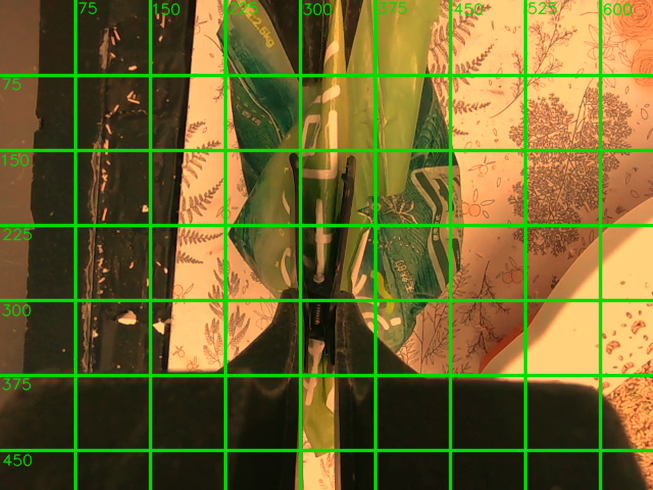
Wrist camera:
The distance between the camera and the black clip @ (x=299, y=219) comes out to 137 millimeters.
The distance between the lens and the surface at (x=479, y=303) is 312 millimeters.
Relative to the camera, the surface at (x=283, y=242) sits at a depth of 176 millimeters.
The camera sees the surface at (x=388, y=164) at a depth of 197 millimeters.
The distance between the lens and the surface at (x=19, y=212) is 327 millimeters.
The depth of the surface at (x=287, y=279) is 177 millimeters.
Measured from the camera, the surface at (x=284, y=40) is 139 millimeters away.
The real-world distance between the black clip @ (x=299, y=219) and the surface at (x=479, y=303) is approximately 223 millimeters.
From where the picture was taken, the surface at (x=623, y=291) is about 197 millimeters away.
